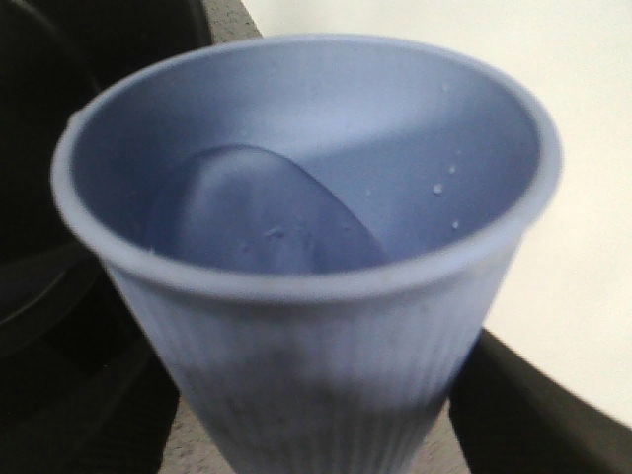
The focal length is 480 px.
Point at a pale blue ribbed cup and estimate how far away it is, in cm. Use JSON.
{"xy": [310, 374], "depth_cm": 6.5}
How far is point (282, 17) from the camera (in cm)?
38.3
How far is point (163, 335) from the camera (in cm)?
6.9
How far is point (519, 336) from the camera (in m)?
0.37
